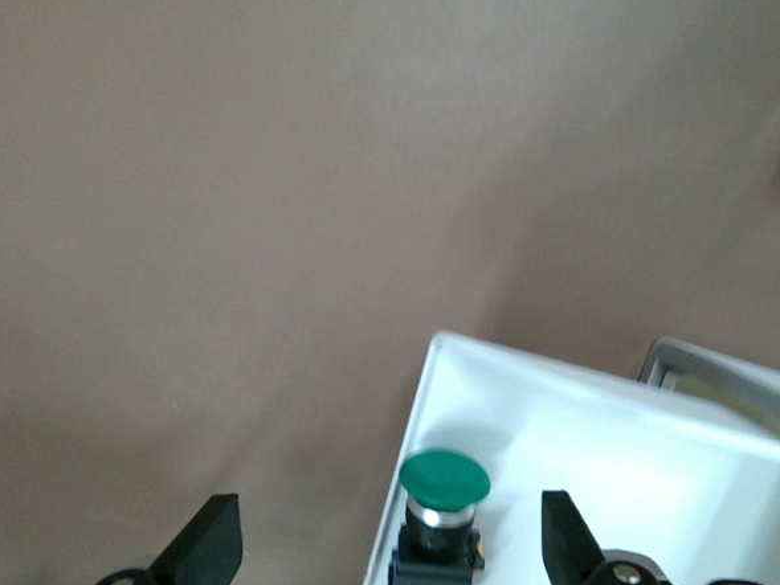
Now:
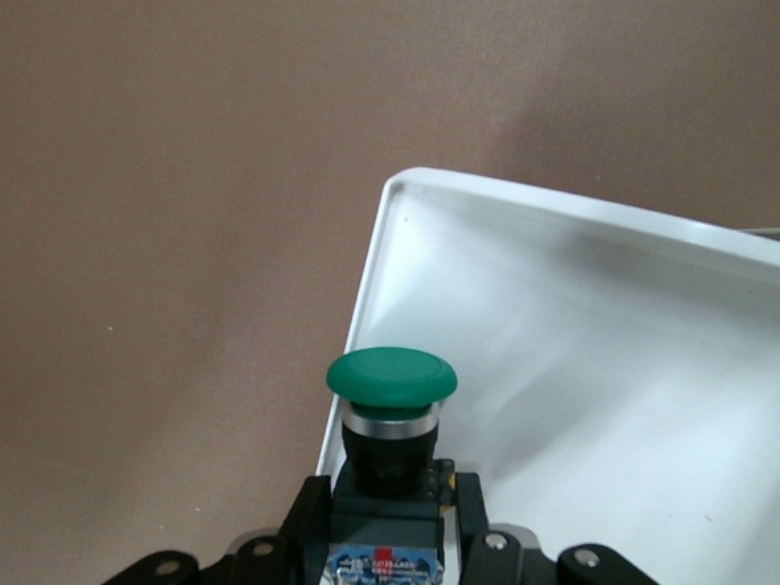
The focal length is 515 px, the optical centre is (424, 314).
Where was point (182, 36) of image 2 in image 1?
[245, 175]
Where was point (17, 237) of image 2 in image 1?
[99, 332]
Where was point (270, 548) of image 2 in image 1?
on the gripper
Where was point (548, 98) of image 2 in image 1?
[540, 231]
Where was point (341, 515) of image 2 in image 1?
[402, 574]
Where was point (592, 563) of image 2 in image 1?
on the gripper
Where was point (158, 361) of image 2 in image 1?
[217, 433]
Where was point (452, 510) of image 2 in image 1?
[479, 572]
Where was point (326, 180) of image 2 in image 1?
[362, 290]
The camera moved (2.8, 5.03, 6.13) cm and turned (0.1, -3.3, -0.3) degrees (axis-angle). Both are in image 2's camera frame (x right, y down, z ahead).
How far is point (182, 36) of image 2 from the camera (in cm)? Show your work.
Match in image 1: (245, 175)
Lens distortion: small
With the camera's turn undone = (245, 175) rotated by (-0.1, 3.3, 0.3) degrees = (278, 178)
Parallax in y = 178 - 36 = 142 px
Pixels from centre = 178 - 314 = -136 px
Depth = (focal length · move down - pixels from centre · move ahead) / parallax = (515 · 5.03 - (-136) · 6.13) / 142 = (2590.45 - (-833.68)) / 142 = 3424.13 / 142 = 24.1 cm
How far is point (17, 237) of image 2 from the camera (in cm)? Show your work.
Match in image 1: (99, 332)
Lens distortion: small
With the camera's turn undone = (99, 332) rotated by (-0.1, 3.3, 0.3) degrees = (139, 331)
Parallax in x = 139 - 17 = 122 px
Pixels from centre = 139 - 424 = -285 px
Depth = (focal length · move right - pixels from centre · move ahead) / parallax = (515 · 2.8 - (-285) · 6.13) / 122 = (1442 - (-1747.05)) / 122 = 3189.05 / 122 = 26.1 cm
